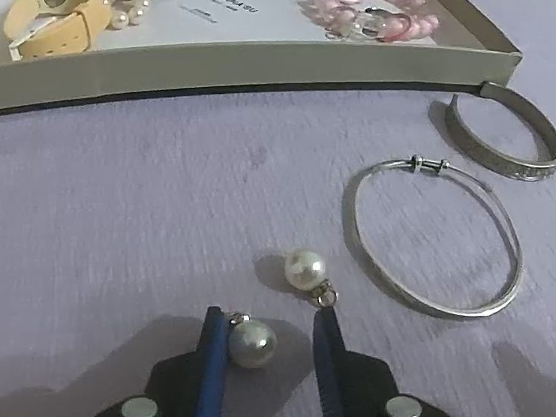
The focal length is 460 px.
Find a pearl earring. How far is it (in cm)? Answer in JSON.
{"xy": [250, 342], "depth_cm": 12.0}
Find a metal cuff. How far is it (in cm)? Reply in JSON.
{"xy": [488, 156], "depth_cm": 18.8}
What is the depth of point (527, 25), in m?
0.318
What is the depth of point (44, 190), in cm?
15.1
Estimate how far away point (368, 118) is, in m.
0.198
